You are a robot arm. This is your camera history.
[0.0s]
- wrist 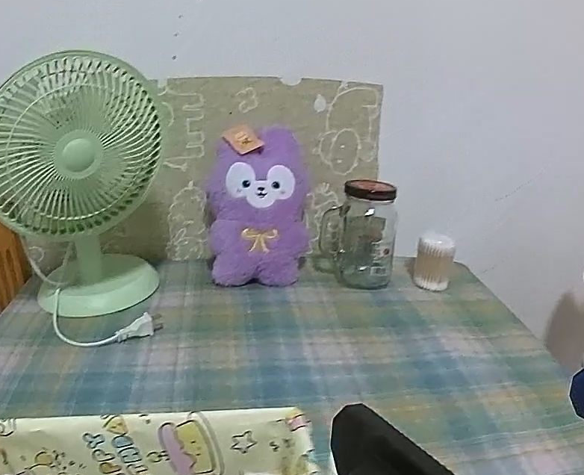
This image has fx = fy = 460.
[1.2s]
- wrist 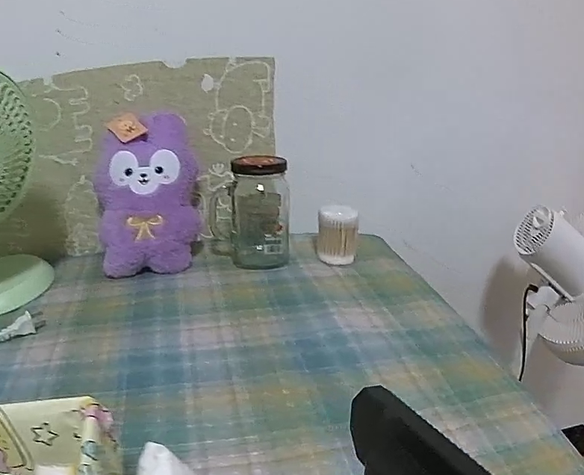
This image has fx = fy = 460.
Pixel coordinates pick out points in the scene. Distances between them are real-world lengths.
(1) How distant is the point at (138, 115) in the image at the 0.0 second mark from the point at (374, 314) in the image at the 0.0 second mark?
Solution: 36.4cm
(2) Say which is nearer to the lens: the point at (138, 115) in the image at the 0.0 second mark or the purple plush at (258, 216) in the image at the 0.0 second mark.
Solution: the point at (138, 115) in the image at the 0.0 second mark
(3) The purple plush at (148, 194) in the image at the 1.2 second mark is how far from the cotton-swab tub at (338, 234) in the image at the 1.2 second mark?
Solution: 25.1cm
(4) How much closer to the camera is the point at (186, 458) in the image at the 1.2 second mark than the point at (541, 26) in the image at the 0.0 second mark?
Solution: 37.2cm
